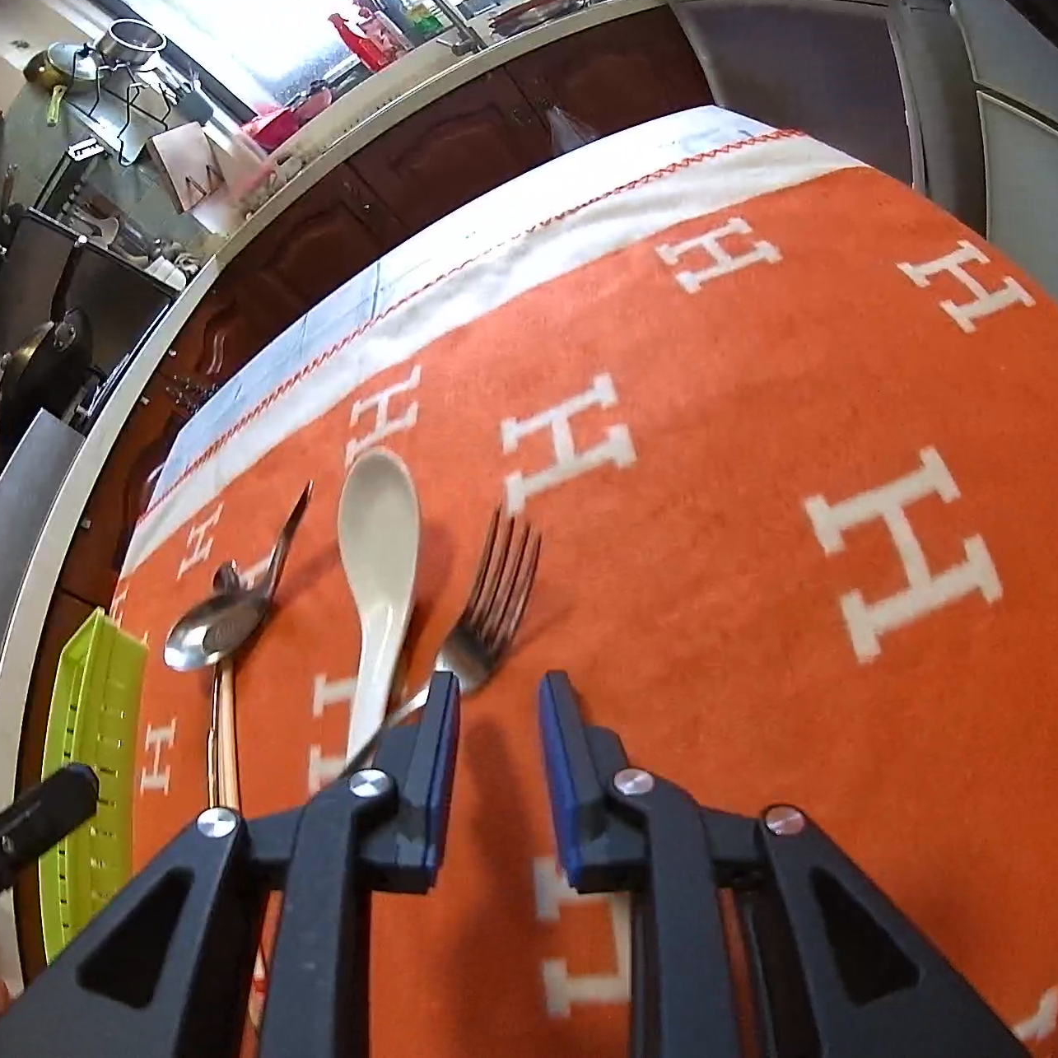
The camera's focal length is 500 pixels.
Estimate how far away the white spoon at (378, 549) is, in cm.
16.7
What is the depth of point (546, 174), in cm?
31.2
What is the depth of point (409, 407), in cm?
22.9
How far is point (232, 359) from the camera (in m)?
0.817
